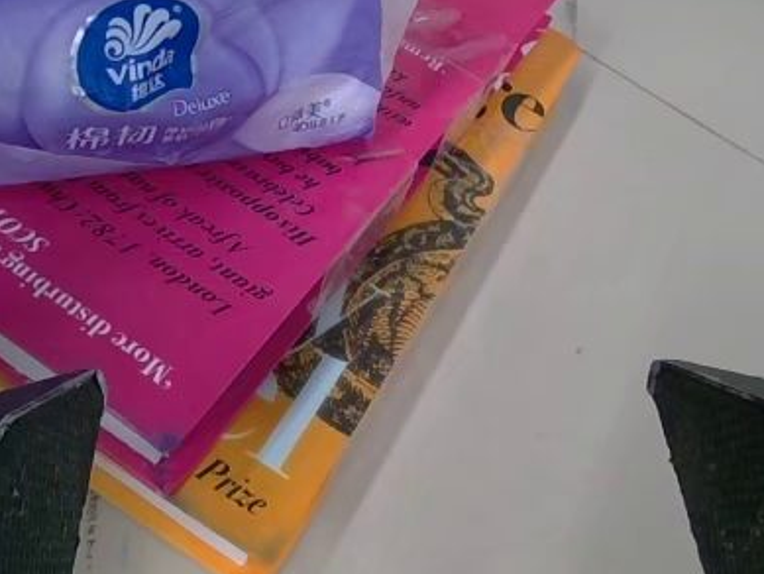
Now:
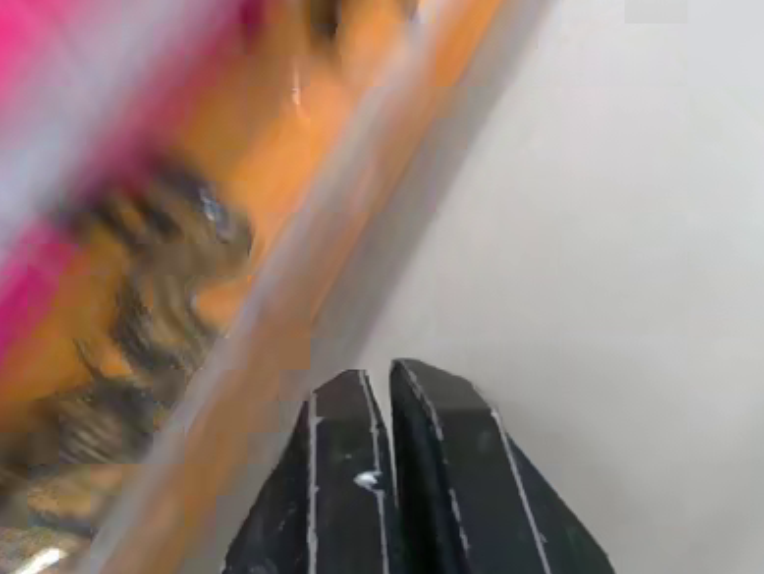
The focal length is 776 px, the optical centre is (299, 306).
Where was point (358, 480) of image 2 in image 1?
on the gripper
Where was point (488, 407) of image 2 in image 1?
moved
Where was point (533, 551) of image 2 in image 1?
on the gripper
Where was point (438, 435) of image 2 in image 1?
on the gripper
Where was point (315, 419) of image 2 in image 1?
on the gripper
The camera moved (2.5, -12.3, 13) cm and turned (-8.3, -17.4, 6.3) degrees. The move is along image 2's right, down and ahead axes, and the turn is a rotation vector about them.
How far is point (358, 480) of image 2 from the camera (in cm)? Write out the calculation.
Match in image 1: it moves with the camera, so can't triangulate
Estimated depth ~ 6.9 cm
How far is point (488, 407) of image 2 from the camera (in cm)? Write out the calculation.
Match in image 1: it moved, so can't triangulate
Estimated depth ~ 7.7 cm
